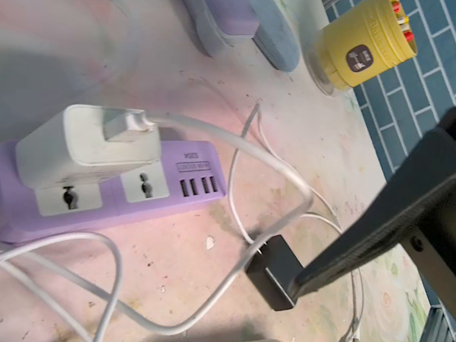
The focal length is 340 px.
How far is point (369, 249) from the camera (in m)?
0.147
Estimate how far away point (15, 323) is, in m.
0.177
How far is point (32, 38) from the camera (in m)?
0.227
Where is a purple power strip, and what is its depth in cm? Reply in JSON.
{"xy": [192, 163], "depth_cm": 26.3}
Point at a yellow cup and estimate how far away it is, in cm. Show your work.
Location: (362, 44)
Edges: (308, 66), (397, 21)
Size in the image = sqrt((397 - 308)^2 + (66 - 21)^2) = 100 px
Actual size: about 15.0 cm
Distance from the camera = focal length * actual size / size in the image = 340 * 15.0 / 100 = 51.0 cm
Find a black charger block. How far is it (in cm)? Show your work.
Location: (272, 270)
Edges: (258, 290), (299, 260)
Size in the image = sqrt((299 - 258)^2 + (290 - 260)^2) = 51 px
Actual size: about 4.8 cm
Distance from the camera = focal length * actual size / size in the image = 340 * 4.8 / 51 = 32.0 cm
